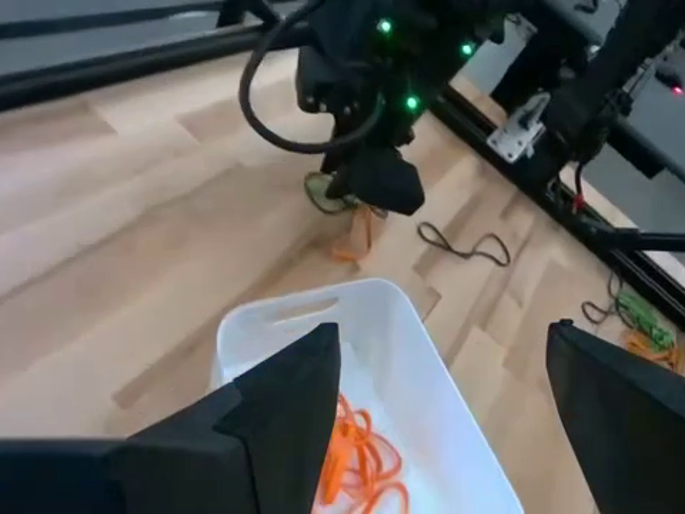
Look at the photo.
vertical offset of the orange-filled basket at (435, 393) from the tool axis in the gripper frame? 141 mm down
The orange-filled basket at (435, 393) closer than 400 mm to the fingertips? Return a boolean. True
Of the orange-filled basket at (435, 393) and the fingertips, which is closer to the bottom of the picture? The orange-filled basket at (435, 393)
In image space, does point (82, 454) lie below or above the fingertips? Below
